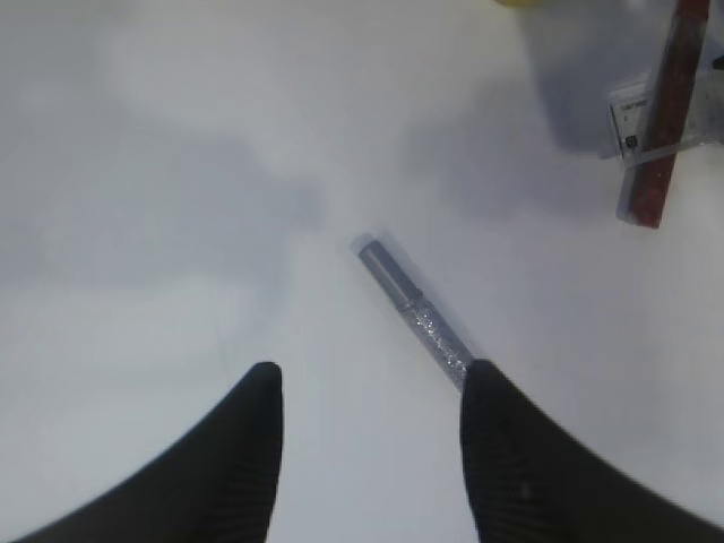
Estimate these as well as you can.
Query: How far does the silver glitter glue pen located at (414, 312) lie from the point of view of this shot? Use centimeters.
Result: It's roughly 24.6 centimeters from the lens.
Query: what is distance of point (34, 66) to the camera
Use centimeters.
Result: About 23.8 centimeters from the camera.
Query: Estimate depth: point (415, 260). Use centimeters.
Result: Estimated at 25.5 centimeters.
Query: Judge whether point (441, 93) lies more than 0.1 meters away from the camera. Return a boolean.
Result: true
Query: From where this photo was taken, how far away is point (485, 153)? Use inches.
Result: Approximately 10.1 inches.
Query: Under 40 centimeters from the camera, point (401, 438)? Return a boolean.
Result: true
